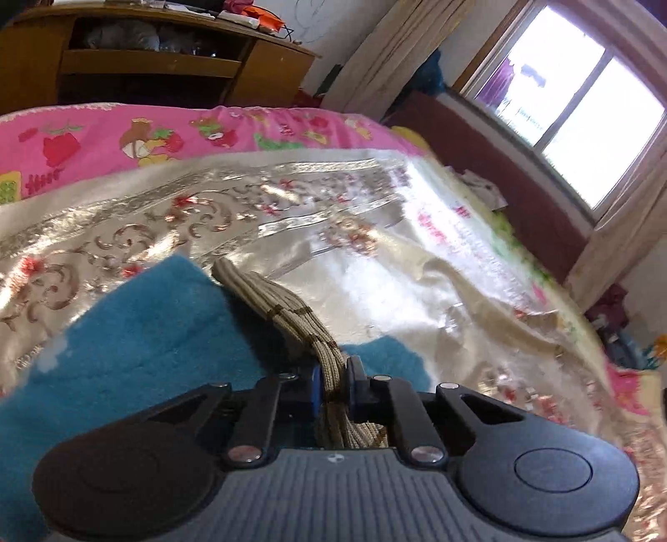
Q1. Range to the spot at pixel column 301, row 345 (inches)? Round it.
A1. around 6 inches

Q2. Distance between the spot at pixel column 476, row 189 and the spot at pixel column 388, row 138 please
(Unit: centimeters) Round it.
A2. around 88 centimeters

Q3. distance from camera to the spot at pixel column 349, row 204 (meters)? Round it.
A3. around 0.48 meters

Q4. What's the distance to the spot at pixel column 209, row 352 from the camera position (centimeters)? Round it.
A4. around 16 centimeters

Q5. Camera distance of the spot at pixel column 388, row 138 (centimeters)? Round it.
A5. around 90 centimeters

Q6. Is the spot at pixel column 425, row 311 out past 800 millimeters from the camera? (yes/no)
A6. no

